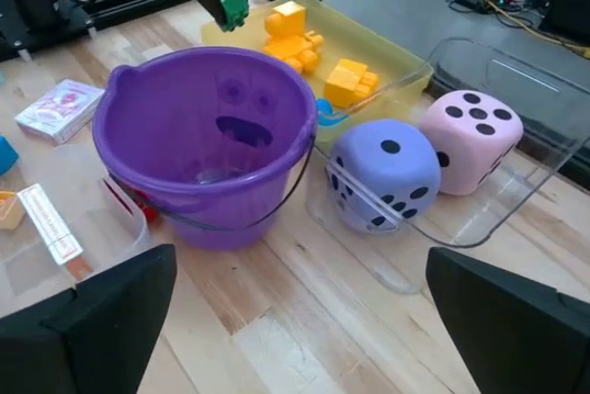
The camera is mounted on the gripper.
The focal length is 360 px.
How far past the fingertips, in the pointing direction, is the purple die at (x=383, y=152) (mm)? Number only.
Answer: 210
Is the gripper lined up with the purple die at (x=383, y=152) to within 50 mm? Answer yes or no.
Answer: No.
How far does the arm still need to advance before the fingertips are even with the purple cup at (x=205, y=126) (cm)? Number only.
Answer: 27.1
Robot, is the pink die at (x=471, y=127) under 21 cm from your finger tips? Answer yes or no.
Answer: No.
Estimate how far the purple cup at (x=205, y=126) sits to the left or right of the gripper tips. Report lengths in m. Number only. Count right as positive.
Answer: -0.077
